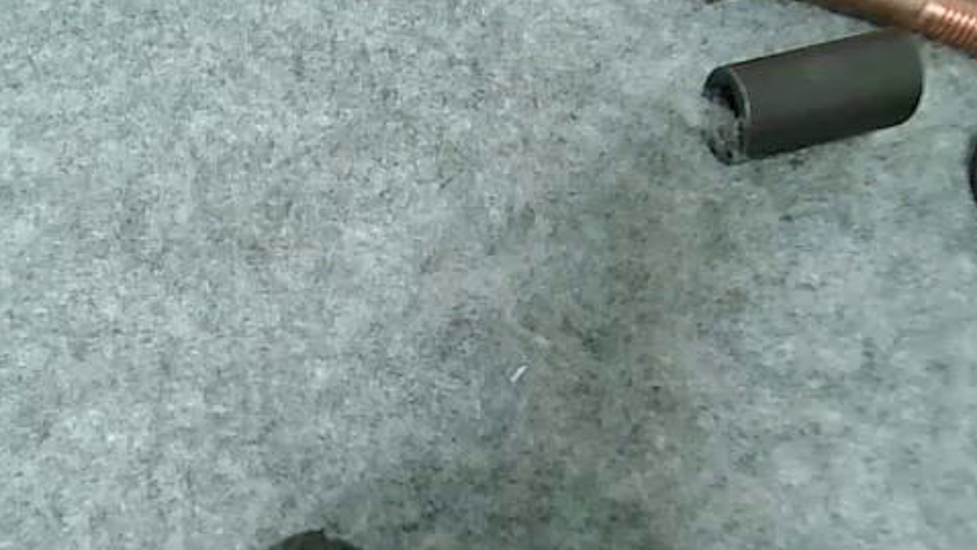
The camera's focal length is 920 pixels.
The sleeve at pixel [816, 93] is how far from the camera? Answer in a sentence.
The sleeve at pixel [816, 93] is at a depth of 0.165m.
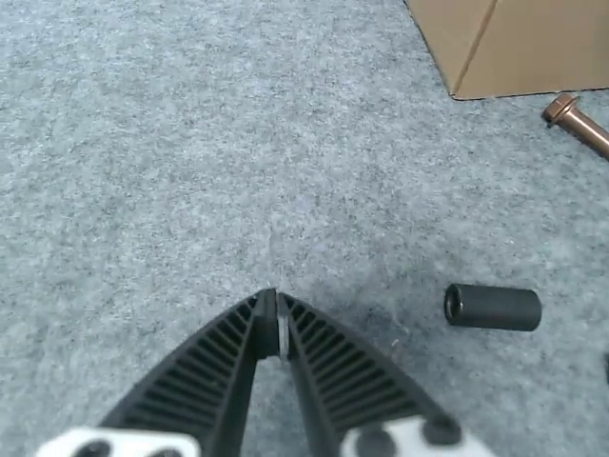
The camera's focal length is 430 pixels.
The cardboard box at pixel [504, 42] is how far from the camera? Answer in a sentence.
The cardboard box at pixel [504, 42] is at a depth of 0.226m.
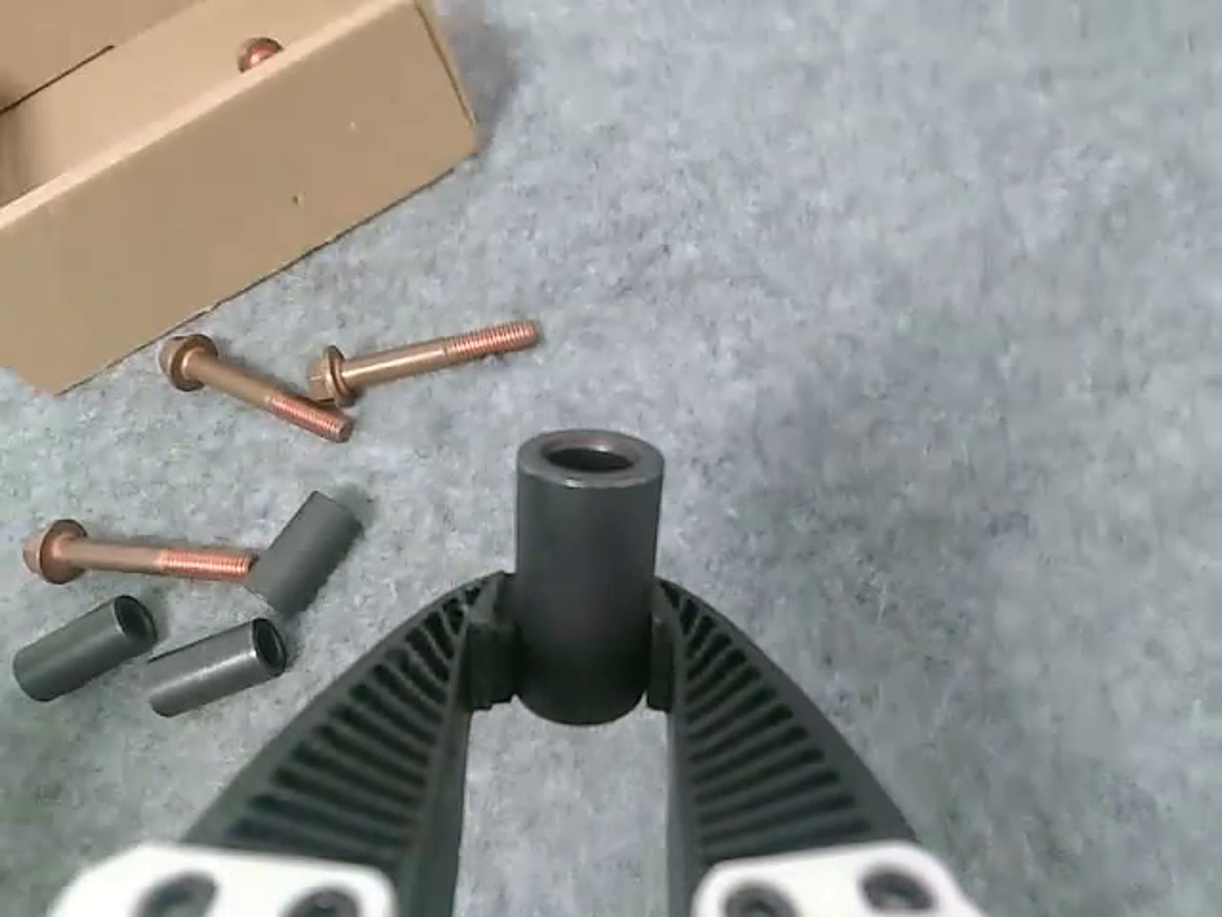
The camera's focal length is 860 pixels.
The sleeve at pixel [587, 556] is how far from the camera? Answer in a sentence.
The sleeve at pixel [587, 556] is at a depth of 0.115m.
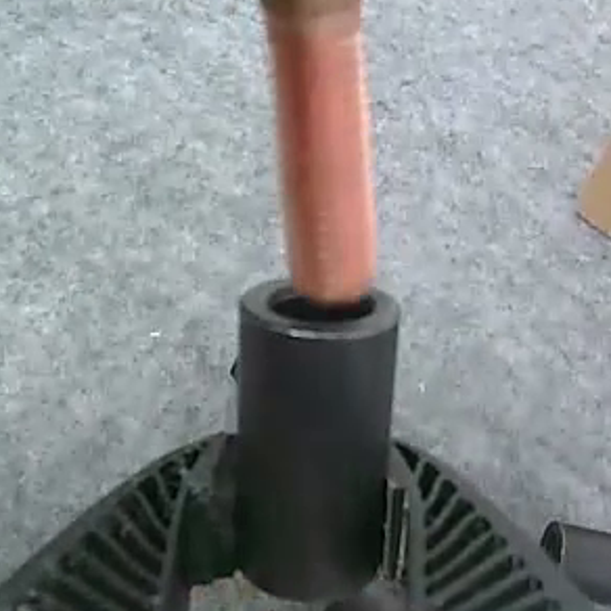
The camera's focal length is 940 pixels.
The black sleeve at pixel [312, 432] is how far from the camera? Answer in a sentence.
The black sleeve at pixel [312, 432] is at a depth of 0.115m.
